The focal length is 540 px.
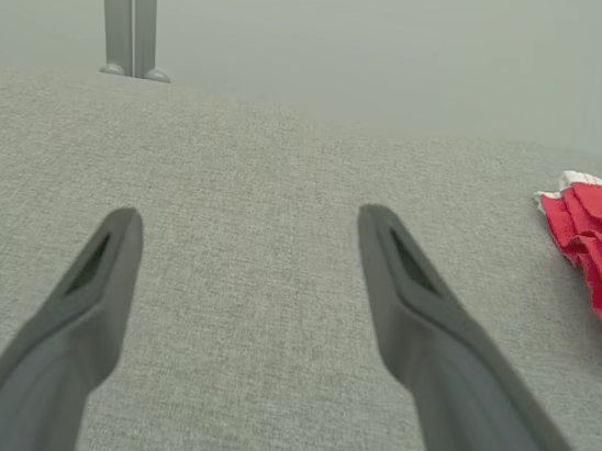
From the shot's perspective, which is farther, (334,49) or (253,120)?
(334,49)

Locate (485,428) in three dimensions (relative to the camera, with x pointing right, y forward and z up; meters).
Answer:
(0.022, 0.070, -0.024)

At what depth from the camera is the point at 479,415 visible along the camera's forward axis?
72mm

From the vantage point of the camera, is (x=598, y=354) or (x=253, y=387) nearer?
(x=253, y=387)

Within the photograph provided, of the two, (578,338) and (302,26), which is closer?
(578,338)

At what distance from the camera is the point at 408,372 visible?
88 millimetres

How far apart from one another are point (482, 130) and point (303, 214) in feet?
1.918

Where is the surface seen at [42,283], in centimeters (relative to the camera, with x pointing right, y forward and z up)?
(-11.5, 23.3, -2.7)

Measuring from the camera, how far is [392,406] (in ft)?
0.748

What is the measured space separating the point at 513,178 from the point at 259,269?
224 mm

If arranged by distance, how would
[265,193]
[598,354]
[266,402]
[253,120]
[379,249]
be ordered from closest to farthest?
[379,249], [266,402], [598,354], [265,193], [253,120]

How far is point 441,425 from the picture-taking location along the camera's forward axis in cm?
7.6

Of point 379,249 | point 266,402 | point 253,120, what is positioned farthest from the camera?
point 253,120

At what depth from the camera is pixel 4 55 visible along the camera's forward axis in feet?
2.489

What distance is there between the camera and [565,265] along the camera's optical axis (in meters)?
0.327

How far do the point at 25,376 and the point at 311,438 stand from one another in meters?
0.158

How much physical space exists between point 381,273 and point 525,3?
73.4cm

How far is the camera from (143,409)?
202 millimetres

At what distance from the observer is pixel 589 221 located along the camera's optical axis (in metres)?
0.329

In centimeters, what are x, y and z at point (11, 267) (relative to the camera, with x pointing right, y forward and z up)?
(-13.2, 23.6, -2.0)

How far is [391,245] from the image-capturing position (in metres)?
0.099

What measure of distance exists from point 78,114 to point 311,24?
1.485 feet

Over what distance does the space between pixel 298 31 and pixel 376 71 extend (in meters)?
0.124
